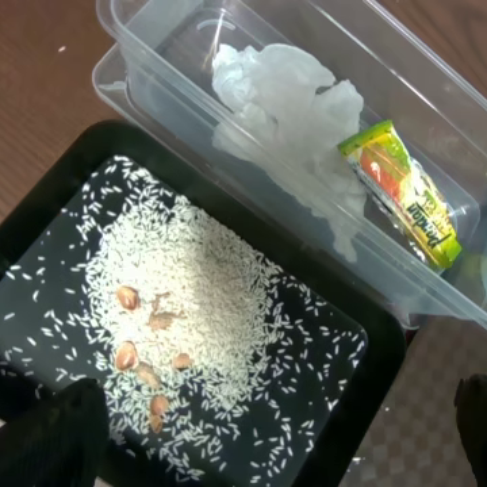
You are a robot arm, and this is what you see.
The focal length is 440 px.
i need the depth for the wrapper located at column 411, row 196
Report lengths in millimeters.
365 mm or so.
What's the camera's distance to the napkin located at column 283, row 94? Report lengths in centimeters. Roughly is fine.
Maybe 34 cm.
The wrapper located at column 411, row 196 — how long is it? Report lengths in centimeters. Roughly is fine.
Roughly 13 cm at its longest.
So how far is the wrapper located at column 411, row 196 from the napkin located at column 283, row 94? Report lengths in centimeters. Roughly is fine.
My estimate is 13 cm.
